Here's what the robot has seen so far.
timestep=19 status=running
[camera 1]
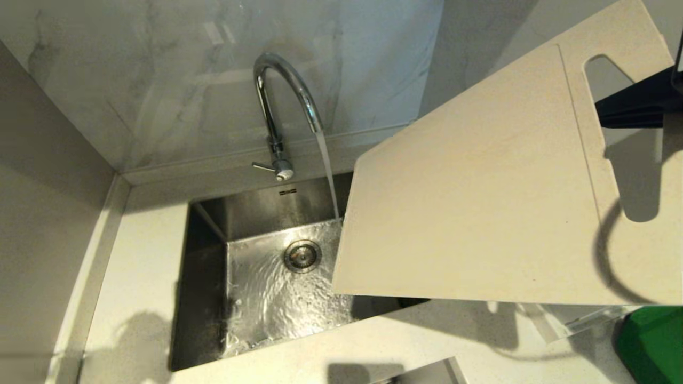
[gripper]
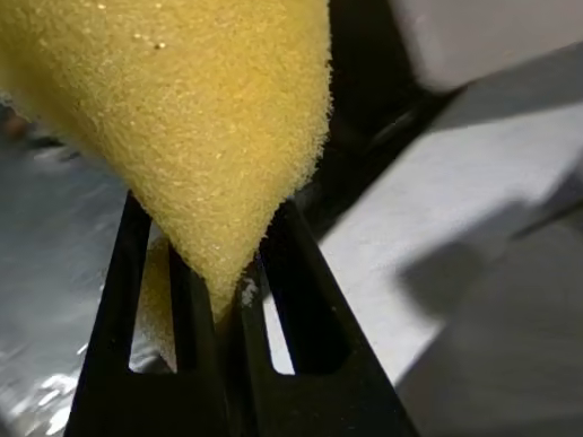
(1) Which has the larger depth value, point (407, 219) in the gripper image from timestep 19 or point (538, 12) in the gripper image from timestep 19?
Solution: Looks like point (407, 219) in the gripper image from timestep 19.
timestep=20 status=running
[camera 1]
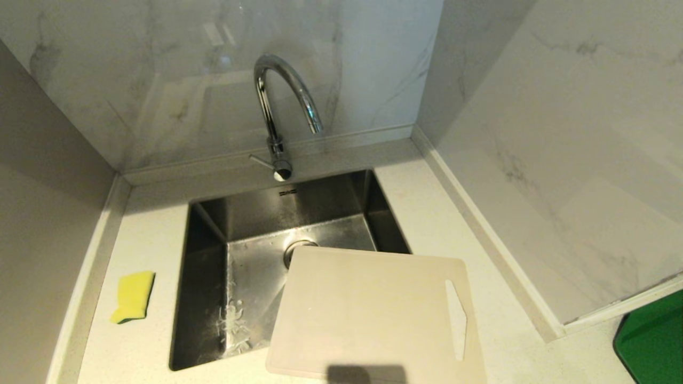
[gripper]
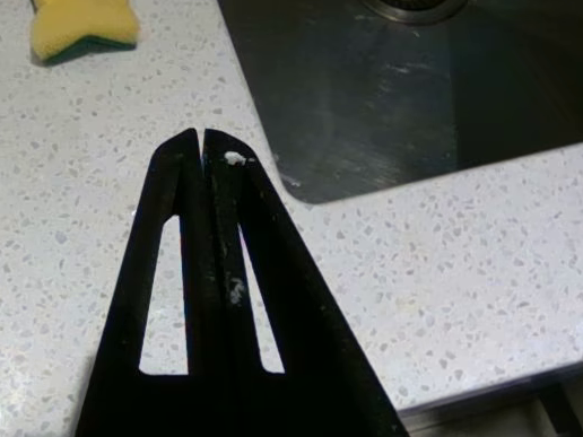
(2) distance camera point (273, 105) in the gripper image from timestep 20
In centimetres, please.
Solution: 62.8 centimetres.
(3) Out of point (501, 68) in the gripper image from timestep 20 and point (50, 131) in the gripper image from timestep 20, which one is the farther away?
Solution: Point (501, 68) in the gripper image from timestep 20 is further.
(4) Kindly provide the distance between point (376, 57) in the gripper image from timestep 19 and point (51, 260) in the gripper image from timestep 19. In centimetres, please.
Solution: The distance is about 37.9 centimetres.
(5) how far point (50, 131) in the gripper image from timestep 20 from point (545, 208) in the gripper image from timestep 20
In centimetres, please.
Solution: 24.3 centimetres
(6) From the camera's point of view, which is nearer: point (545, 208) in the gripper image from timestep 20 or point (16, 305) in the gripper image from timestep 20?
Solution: Should be point (16, 305) in the gripper image from timestep 20.
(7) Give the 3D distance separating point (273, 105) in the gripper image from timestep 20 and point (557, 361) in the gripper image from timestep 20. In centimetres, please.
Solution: Looks like 34.2 centimetres.
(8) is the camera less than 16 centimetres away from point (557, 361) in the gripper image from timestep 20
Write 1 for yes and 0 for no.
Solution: 0
